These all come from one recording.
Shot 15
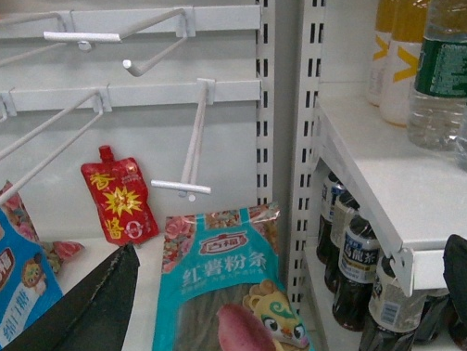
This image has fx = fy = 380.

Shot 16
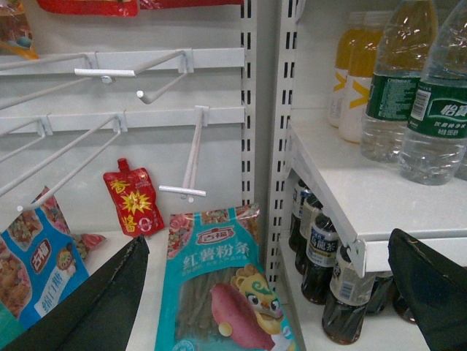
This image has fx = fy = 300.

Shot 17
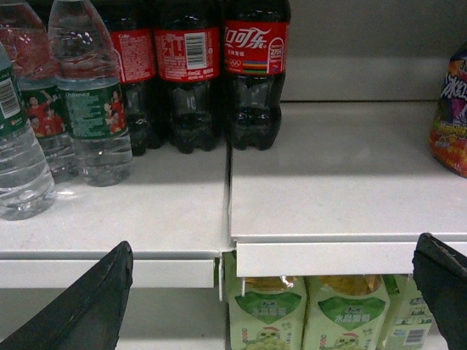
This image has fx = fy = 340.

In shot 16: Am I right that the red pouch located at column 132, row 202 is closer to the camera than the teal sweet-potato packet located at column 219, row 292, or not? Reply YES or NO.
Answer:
NO
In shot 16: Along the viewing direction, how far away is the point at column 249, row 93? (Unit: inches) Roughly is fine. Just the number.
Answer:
22
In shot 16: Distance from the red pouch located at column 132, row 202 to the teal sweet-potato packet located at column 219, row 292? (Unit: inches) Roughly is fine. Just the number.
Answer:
11
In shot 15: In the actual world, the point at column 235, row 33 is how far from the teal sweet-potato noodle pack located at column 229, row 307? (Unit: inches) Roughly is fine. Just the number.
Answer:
14
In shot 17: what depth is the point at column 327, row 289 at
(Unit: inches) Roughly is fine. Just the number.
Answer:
15
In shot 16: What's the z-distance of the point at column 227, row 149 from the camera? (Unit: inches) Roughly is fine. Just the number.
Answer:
23
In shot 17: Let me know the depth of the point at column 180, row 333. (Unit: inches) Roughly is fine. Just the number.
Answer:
20
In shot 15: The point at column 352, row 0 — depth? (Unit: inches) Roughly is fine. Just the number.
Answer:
20
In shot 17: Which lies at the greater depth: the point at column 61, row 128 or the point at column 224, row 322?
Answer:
point at column 224, row 322
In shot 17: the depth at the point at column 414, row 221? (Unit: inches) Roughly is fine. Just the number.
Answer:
13
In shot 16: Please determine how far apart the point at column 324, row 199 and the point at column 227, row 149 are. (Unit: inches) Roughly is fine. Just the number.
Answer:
11
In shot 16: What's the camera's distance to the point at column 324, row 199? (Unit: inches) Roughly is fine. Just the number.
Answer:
15
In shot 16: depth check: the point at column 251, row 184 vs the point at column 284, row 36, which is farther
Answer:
point at column 251, row 184
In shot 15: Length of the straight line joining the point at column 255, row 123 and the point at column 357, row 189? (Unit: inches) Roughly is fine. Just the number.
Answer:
10
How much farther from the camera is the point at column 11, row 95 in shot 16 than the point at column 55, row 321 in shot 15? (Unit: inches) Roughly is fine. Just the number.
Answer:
16
